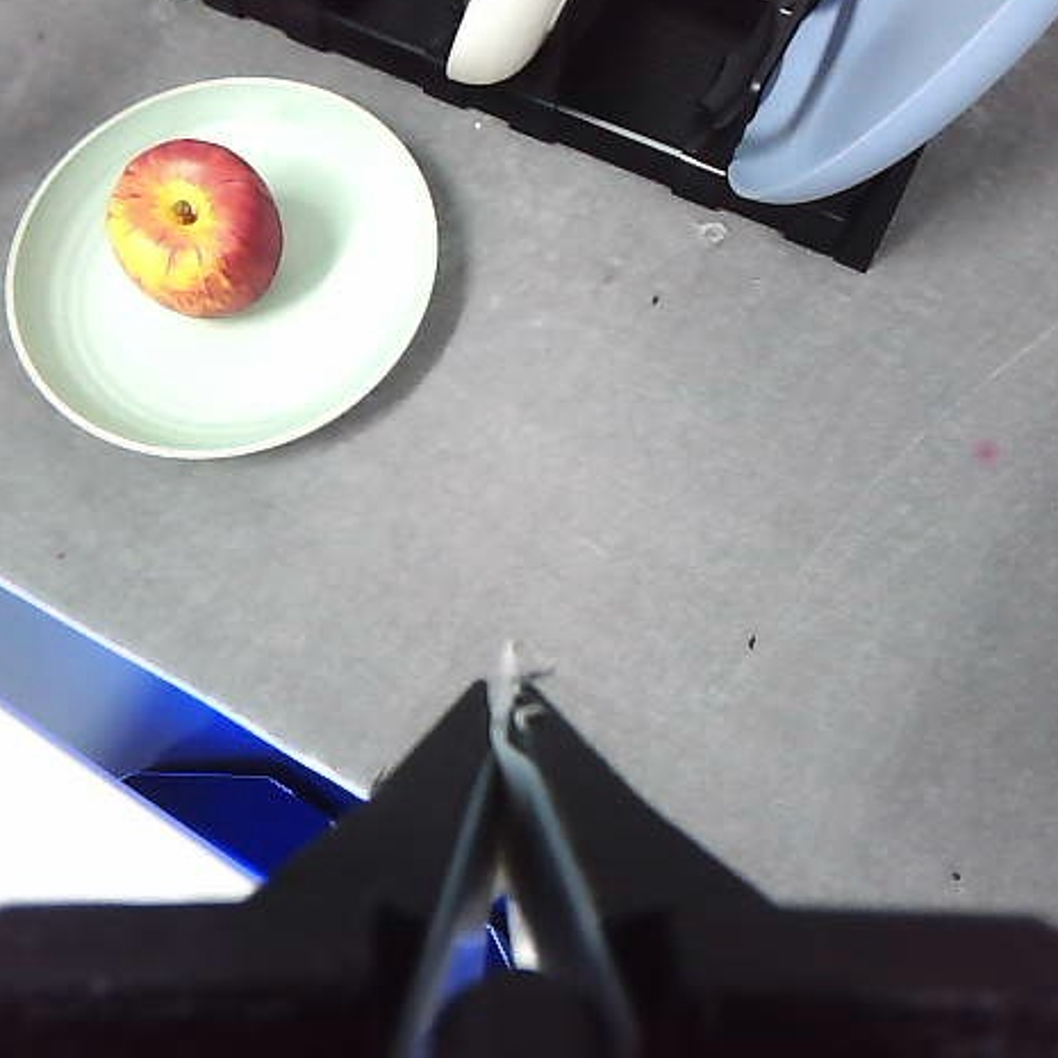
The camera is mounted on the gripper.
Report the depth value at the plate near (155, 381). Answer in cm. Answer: 47.5
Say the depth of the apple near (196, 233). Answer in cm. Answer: 42.9
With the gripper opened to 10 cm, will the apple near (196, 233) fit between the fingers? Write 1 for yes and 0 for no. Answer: 1
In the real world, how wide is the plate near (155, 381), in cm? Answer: 19.8
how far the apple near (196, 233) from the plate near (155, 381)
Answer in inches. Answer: 3.1
